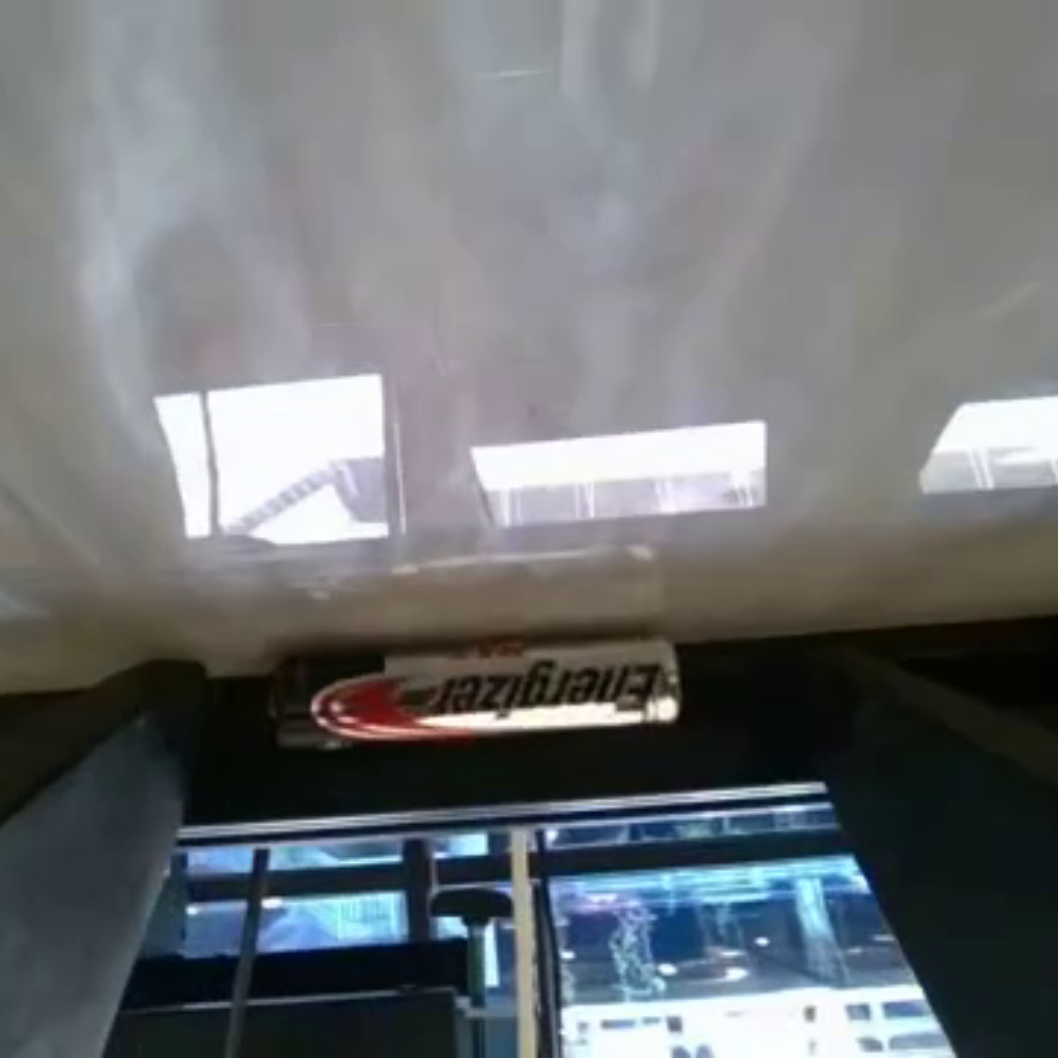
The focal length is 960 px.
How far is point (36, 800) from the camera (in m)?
0.070
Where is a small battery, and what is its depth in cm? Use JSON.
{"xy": [524, 689], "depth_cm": 10.1}
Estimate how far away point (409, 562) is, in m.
0.088
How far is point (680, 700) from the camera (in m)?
0.110
